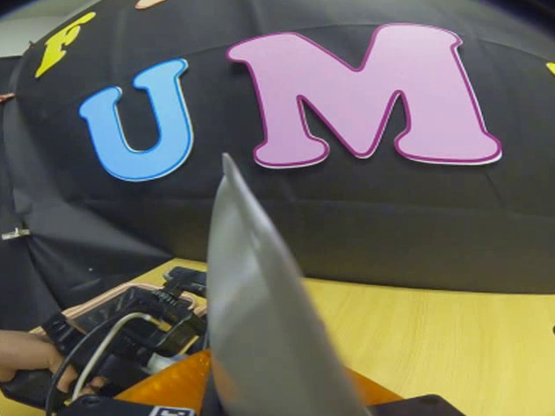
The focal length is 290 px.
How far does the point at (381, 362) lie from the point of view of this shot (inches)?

Depth: 12.2in.

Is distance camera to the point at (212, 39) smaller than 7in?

no

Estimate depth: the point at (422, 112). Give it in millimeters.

Roughly 320mm from the viewpoint.

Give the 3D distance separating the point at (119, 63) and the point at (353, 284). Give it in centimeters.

Around 71.0cm, point to point.

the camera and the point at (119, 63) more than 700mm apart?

no

